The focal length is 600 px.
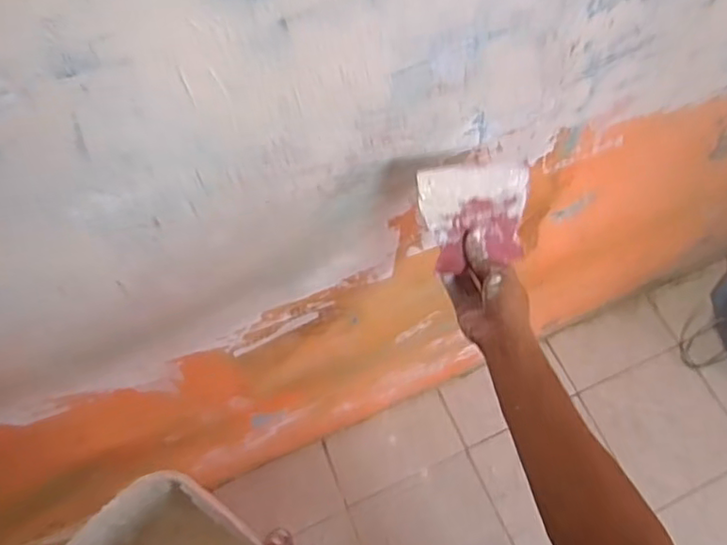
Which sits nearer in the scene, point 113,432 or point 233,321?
point 233,321

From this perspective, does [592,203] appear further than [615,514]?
Yes

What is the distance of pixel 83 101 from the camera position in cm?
42.3

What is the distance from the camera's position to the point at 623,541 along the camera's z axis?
413 mm

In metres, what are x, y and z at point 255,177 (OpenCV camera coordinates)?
(-0.094, -0.086, 0.552)

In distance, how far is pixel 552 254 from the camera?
996 millimetres

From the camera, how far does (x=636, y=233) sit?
108.5cm

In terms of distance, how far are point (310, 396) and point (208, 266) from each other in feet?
1.797

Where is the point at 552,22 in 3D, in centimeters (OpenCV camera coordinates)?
(17.0, -22.4, 51.6)

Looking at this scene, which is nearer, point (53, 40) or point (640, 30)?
point (53, 40)

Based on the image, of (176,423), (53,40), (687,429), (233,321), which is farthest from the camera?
(687,429)

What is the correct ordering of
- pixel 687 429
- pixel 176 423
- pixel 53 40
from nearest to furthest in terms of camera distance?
pixel 53 40, pixel 176 423, pixel 687 429

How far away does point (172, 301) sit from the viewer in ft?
2.185

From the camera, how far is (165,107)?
0.448 m

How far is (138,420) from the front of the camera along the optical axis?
0.940 metres

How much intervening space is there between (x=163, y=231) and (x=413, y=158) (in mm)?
250

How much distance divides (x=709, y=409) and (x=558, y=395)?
108.9 centimetres

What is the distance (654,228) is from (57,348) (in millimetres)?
1000

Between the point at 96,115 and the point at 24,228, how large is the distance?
12.9 cm

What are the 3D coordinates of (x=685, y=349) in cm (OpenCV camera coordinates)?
(79.4, 18.9, 140.5)

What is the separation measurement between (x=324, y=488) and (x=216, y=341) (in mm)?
713

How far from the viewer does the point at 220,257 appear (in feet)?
2.101

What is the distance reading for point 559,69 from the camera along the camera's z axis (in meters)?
0.574
